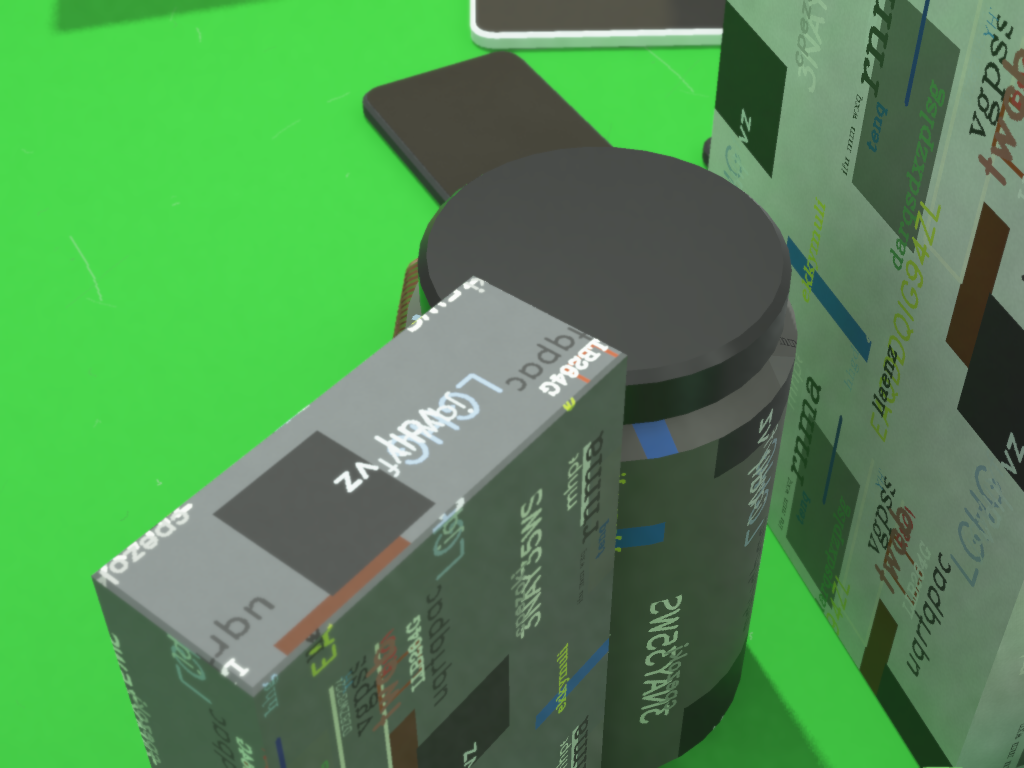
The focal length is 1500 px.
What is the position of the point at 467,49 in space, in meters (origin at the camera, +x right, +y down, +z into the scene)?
(-0.019, -0.145, 0.653)

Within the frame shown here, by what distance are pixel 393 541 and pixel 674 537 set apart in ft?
0.348

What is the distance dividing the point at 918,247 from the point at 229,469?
16.8 cm

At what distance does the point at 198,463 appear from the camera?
1.560ft

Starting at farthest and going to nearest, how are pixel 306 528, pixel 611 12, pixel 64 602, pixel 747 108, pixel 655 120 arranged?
pixel 611 12 > pixel 655 120 > pixel 64 602 > pixel 747 108 > pixel 306 528

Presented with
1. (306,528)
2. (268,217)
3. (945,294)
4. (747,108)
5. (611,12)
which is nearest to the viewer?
(306,528)

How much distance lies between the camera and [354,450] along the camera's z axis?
24.7cm

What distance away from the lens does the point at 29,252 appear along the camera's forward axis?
1.814ft

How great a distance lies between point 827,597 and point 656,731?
0.077 metres

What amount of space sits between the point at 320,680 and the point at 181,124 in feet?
1.402

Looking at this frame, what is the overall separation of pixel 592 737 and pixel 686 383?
0.094 m

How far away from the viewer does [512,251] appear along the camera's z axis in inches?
12.62

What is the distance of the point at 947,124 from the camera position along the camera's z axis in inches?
12.21

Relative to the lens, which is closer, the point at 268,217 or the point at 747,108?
the point at 747,108

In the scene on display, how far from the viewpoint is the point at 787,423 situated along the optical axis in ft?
1.389

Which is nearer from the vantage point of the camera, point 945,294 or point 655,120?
point 945,294

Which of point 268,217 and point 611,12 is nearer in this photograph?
point 268,217

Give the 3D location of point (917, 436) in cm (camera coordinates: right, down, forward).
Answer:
(9.6, 1.2, 35.4)

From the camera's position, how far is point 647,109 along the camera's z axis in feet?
2.029

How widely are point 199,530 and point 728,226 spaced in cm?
14.5

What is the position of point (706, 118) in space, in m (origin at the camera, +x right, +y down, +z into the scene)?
(0.079, -0.109, 0.613)

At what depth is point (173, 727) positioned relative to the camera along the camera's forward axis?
0.804 feet

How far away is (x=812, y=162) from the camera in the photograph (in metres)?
0.371
